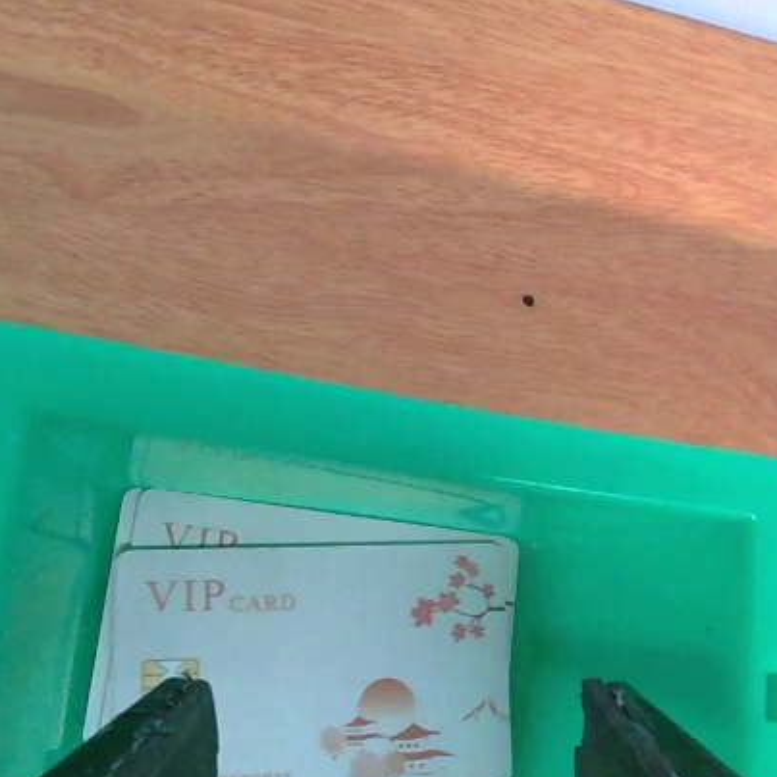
Suppose you trimmed away the right half of the picture. Would most of the green bin at column 664, row 552 remain?
no
To slide the green bin at column 664, row 552 toward the centre of the photo, which side of it should I push, right or left?
right
